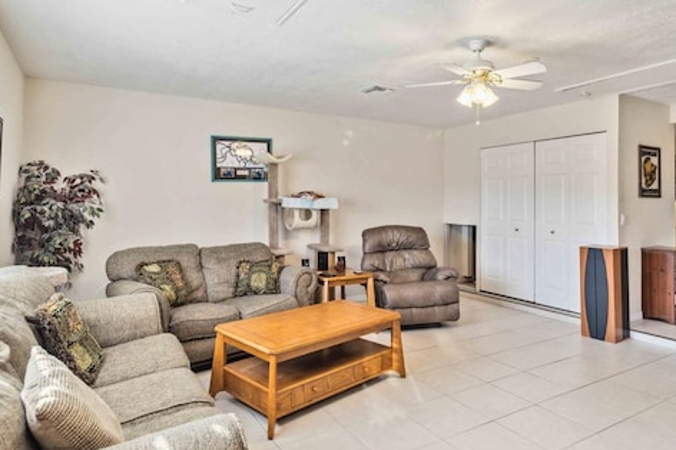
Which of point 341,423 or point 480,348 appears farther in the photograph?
point 480,348

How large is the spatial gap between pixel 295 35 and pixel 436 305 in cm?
302

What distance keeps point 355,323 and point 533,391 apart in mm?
1346

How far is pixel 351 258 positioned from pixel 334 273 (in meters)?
1.16

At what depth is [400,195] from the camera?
635 centimetres

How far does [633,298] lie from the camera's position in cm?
466

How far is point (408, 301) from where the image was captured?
460cm

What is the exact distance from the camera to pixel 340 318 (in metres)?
3.25

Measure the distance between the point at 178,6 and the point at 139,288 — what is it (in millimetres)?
2087

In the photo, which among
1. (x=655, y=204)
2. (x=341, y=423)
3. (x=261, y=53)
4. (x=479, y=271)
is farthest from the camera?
(x=479, y=271)

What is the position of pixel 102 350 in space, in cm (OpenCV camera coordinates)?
(-138, 74, 269)

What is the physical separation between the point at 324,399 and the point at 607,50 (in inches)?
127

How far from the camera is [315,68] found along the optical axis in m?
3.72

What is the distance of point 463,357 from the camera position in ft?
12.4

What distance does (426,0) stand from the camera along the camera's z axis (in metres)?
2.44

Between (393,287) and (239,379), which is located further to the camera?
(393,287)

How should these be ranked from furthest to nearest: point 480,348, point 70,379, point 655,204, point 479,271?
point 479,271 → point 655,204 → point 480,348 → point 70,379

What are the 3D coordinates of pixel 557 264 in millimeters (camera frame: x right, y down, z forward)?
(2589, 462, 5091)

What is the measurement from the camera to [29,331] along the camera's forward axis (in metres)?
1.99

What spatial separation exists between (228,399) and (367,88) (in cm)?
301

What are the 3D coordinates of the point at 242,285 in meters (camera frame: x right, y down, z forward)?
(-0.90, 0.58, 4.29)

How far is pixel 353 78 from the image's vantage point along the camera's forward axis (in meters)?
4.00
